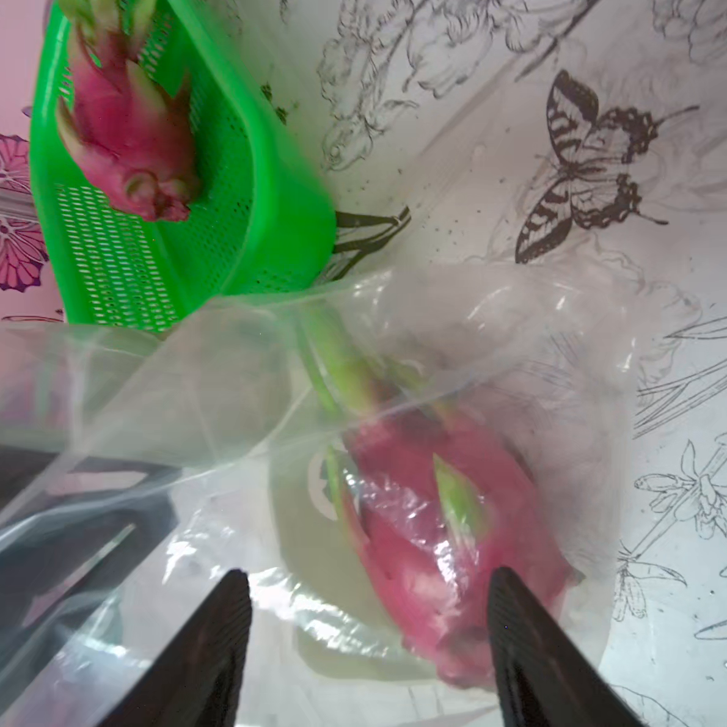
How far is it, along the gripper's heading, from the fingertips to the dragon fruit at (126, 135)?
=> 11.9 in
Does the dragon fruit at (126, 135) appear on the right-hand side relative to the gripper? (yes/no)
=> no
